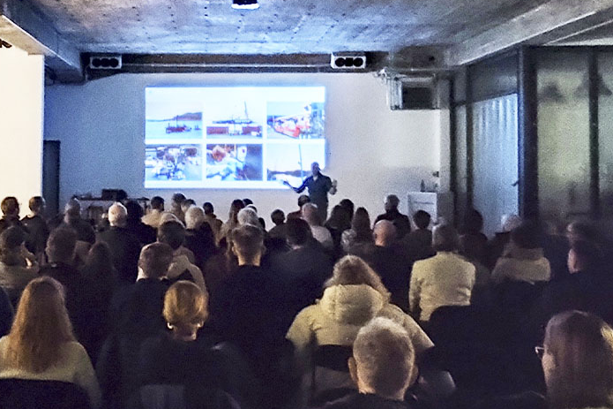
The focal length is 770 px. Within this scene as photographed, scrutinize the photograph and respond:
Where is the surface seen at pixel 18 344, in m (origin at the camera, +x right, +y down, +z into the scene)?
(-0.99, 0.48, 2.73)

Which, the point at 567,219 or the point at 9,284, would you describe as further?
the point at 567,219

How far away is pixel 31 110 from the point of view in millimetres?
10086

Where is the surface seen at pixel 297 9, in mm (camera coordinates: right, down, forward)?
(-95, -2227, 8929)

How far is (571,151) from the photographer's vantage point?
10170 mm

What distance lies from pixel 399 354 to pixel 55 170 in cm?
1141

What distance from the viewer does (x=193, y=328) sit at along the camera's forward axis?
3000mm

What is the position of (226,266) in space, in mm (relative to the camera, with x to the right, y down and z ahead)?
(-529, 410, 5168)

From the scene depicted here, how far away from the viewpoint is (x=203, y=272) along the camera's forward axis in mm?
5314

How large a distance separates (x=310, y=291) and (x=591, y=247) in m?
1.62

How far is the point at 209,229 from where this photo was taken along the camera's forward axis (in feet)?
21.5

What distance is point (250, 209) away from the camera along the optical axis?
23.1 ft

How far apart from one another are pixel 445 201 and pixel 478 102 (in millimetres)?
1620

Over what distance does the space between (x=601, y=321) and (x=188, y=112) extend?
1092cm

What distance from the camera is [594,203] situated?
1011 cm

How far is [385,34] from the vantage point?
10689 millimetres

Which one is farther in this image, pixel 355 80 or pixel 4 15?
pixel 355 80

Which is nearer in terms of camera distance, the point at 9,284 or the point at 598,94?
the point at 9,284

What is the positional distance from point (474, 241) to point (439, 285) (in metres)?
0.66

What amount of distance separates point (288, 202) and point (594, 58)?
5.12m

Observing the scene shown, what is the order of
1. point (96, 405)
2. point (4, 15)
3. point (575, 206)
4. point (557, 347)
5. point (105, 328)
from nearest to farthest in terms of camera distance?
point (557, 347), point (96, 405), point (105, 328), point (4, 15), point (575, 206)

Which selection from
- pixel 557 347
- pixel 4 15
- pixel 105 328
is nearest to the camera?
pixel 557 347

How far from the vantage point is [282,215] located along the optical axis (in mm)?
7422
